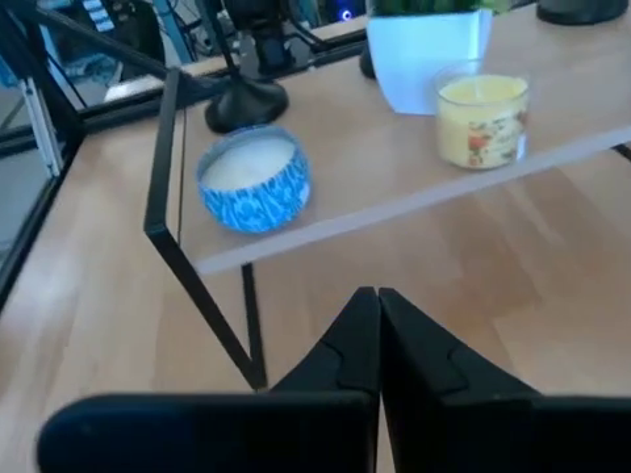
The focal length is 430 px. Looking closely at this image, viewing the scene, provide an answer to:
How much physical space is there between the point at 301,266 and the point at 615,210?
0.972 feet

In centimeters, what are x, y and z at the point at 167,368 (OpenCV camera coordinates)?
(-12.6, 11.3, 37.2)

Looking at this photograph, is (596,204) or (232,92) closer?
(232,92)

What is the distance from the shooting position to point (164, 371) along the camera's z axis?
37.2 cm

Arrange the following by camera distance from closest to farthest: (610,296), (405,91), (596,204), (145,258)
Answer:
(405,91)
(610,296)
(596,204)
(145,258)

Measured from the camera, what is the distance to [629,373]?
278 mm

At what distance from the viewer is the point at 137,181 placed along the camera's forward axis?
23.58 inches

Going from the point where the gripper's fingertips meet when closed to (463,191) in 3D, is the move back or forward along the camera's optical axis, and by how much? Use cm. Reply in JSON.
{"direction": "forward", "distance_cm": 13.2}

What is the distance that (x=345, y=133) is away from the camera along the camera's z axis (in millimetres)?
295

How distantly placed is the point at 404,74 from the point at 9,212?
0.601 meters

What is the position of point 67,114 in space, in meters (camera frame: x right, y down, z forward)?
(-0.403, -0.198, 0.715)

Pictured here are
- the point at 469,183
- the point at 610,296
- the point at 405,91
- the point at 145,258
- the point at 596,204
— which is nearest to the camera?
the point at 469,183

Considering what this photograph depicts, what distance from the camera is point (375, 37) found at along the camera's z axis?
0.832 feet

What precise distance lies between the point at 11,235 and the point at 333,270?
0.445m

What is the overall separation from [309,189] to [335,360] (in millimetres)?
176

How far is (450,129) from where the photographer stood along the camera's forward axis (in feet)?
0.749

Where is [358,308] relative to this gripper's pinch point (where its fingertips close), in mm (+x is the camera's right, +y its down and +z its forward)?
(-8, -3, -17)

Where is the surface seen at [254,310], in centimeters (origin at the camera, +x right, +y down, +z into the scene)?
(-5.5, 6.8, 39.4)

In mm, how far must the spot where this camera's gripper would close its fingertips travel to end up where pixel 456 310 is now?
259

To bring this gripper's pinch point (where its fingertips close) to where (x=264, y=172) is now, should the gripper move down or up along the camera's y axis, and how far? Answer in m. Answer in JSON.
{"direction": "up", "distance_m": 0.051}

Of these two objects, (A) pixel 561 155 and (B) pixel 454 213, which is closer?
(A) pixel 561 155

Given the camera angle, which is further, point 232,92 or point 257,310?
point 257,310

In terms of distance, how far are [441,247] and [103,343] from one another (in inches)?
12.93

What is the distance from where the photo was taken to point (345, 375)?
0.208ft

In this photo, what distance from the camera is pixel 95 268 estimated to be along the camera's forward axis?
489mm

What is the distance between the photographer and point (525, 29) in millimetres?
344

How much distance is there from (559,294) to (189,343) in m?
0.315
